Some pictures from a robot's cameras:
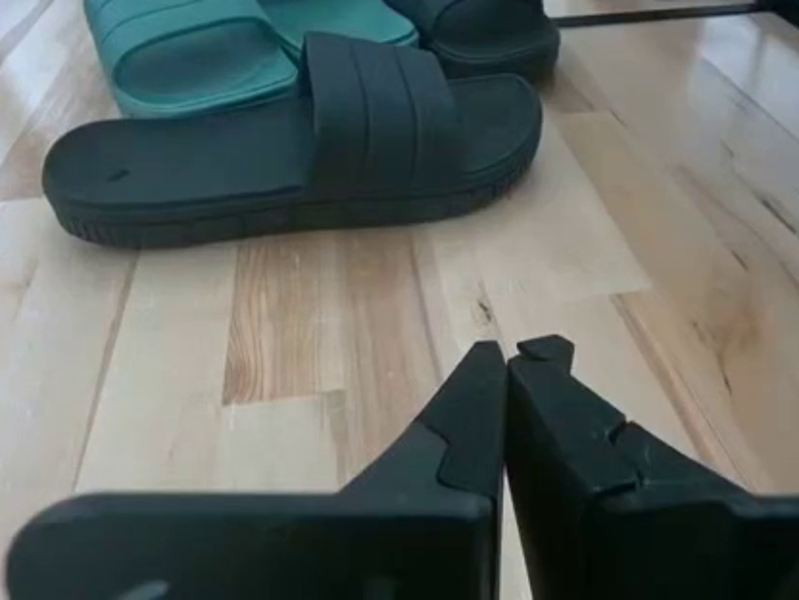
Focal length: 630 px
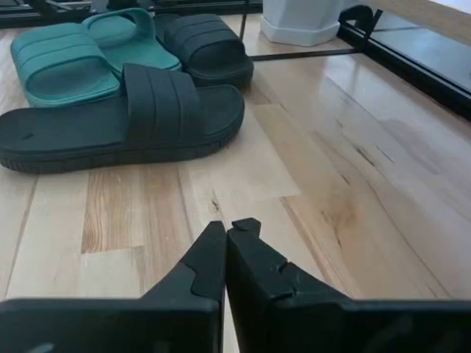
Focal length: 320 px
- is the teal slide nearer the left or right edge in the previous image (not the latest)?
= left
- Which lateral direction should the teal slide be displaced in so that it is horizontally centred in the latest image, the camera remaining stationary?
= right
